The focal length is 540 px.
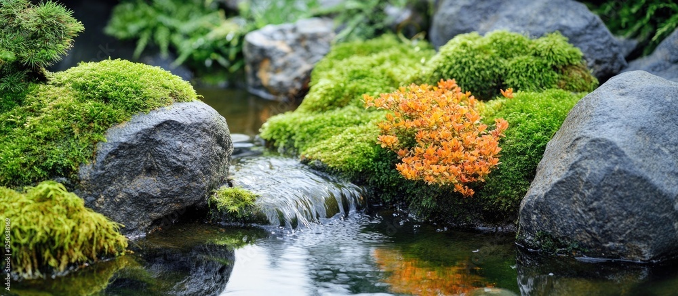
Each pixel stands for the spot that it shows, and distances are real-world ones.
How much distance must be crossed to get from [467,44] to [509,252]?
11.2ft

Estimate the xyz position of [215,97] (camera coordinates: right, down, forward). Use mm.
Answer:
(-2718, -1108, 11828)

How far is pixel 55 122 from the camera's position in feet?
16.3

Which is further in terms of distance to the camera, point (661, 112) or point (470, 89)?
point (470, 89)

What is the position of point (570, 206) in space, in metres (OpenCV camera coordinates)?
(2.06, 0.52, 4.77)

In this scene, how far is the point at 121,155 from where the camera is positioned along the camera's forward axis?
16.2 ft

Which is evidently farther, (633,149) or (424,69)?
(424,69)

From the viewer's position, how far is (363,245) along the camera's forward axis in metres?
5.29

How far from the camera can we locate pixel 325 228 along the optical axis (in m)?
5.75

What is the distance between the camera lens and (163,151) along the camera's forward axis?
16.7 ft

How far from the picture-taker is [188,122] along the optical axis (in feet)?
17.1

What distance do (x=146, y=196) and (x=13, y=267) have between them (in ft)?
4.10

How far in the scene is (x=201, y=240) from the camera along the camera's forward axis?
524 cm

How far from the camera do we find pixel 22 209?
4.23m

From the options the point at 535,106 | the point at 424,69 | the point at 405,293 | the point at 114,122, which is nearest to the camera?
the point at 405,293

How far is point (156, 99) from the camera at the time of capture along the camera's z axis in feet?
17.3

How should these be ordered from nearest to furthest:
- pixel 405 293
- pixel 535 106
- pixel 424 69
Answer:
1. pixel 405 293
2. pixel 535 106
3. pixel 424 69

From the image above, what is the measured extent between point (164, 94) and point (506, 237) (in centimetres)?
377

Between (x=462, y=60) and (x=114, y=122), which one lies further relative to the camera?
(x=462, y=60)

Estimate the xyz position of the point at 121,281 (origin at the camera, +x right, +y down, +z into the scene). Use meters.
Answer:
(-1.78, 1.09, 4.37)

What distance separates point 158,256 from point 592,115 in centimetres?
418

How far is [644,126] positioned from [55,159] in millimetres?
5281

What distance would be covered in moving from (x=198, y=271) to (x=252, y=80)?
7.84m
